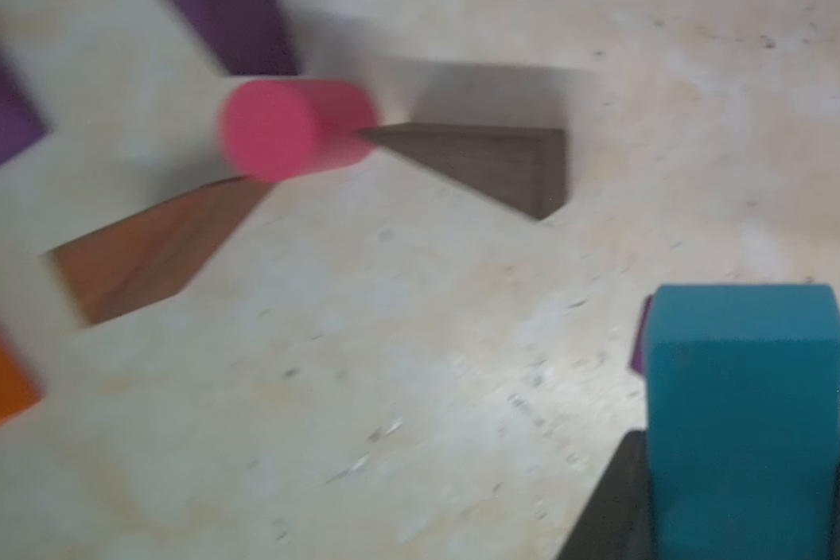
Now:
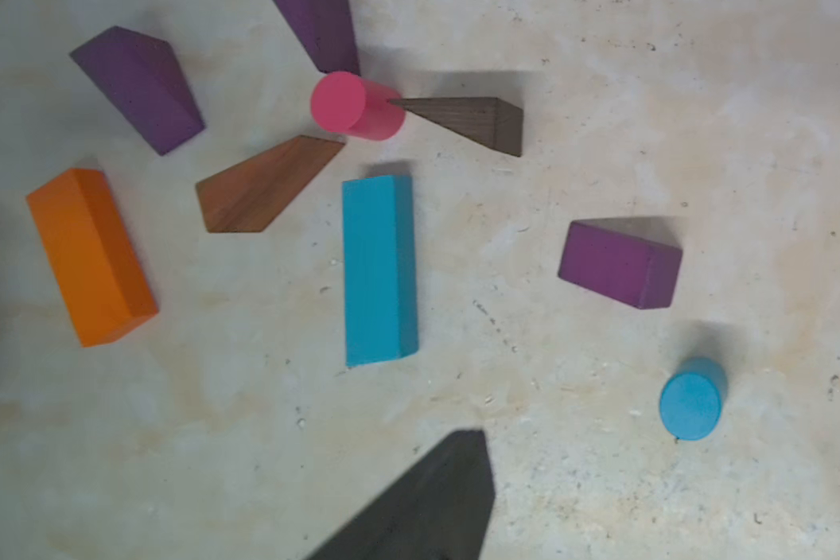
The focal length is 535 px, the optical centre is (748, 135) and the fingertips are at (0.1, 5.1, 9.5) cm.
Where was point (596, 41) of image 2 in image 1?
[679, 27]
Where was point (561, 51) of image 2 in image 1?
[623, 39]
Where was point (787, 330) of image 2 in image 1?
out of view
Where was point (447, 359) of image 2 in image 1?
[479, 466]
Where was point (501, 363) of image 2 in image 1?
[555, 473]
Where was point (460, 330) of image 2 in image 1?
[496, 432]
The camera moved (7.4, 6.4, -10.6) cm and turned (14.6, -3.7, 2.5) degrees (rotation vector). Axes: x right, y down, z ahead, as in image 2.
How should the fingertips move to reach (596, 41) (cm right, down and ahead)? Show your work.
Match in image 1: (679, 27)
Lens distortion: small
With the camera's turn undone = (679, 27) rotated by (-14.6, 3.7, -2.5) degrees = (713, 167)
Disparity in y = 167 - 41 = 126 px
Pixels from centre = 167 - 135 = 32 px
Depth = (focal length * move down - pixels from centre * move ahead) / disparity = (535 * 6.4 - 32 * (-10.6)) / 126 = (3424 - (-339.2)) / 126 = 3763.2 / 126 = 29.9 cm
Right of the camera ≈ -8.5 cm
Down from the camera ≈ -4.9 cm
From the fingertips = (right, down, depth) - fingertips = (-8.5, -4.9, 29.9) - (0.1, 5.1, 9.5) = (-8.6, -10.0, 20.4) cm
Between the fingers? no
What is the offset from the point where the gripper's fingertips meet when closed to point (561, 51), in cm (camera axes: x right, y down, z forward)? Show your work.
Match in image 1: (623, 39)
Lens distortion: small
With the camera's turn undone = (623, 39) rotated by (-14.6, 3.7, -2.5) degrees = (659, 181)
Disparity in y = 181 - 51 = 130 px
Pixels from centre = 181 - 135 = 46 px
Depth = (focal length * move down - pixels from centre * move ahead) / disparity = (535 * 6.4 - 46 * (-10.6)) / 130 = (3424 - (-487.6)) / 130 = 3911.6 / 130 = 30.1 cm
Right of the camera ≈ -10.6 cm
Down from the camera ≈ -4.4 cm
From the fingertips = (right, down, depth) - fingertips = (-10.6, -4.4, 30.1) - (0.1, 5.1, 9.5) = (-10.7, -9.5, 20.6) cm
Between the fingers? no
